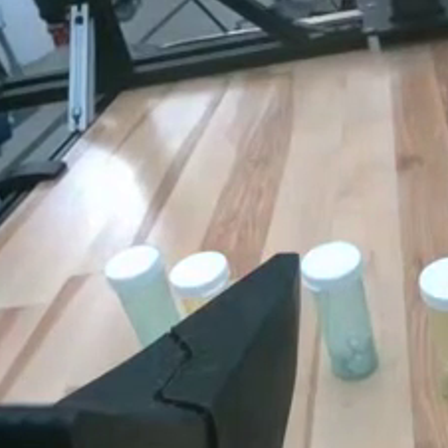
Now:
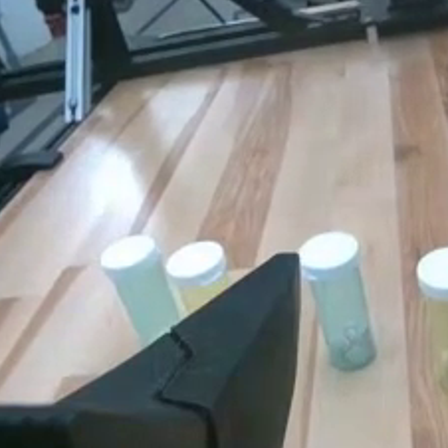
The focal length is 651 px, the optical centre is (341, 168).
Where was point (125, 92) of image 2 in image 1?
[128, 101]
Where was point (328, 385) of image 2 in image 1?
[330, 395]
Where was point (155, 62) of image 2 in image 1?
[158, 72]
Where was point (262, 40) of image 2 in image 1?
[265, 50]
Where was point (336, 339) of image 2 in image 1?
[338, 349]
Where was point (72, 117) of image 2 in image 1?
[75, 127]
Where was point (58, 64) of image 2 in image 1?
[61, 73]
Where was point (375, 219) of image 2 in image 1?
[377, 229]
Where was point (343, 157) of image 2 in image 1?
[346, 167]
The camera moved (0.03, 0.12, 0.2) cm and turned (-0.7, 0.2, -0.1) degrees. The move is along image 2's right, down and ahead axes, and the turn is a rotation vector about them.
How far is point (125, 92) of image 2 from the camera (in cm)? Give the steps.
Same point in image 1: (128, 101)
Lens distortion: small
With the camera's turn undone = (128, 101) rotated by (0.7, -0.2, 0.1) degrees = (125, 92)
Parallax in x = 125 - 125 = 0 px, too small to triangulate
Depth ≈ 73.5 cm
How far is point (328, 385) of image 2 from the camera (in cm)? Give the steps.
Same point in image 1: (330, 395)
Lens distortion: small
With the camera's turn undone = (330, 395) rotated by (0.7, -0.2, 0.1) degrees = (327, 386)
Parallax in x = 327 - 328 = -1 px, too small to triangulate
Depth ≈ 28.9 cm
